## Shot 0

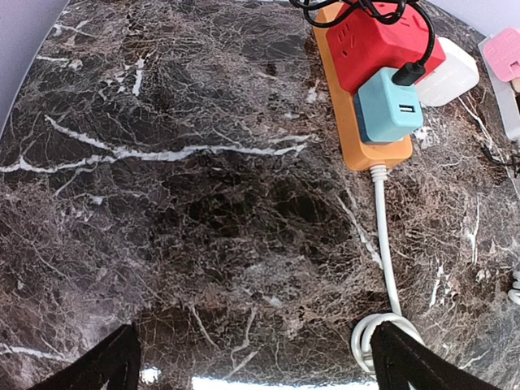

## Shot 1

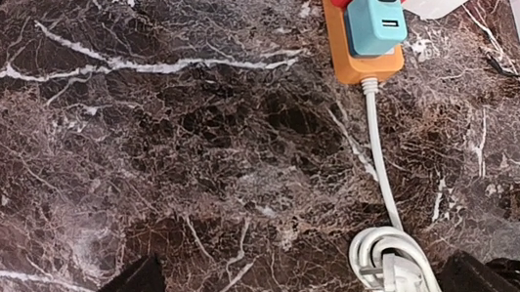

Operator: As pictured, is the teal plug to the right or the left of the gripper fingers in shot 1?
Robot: Right
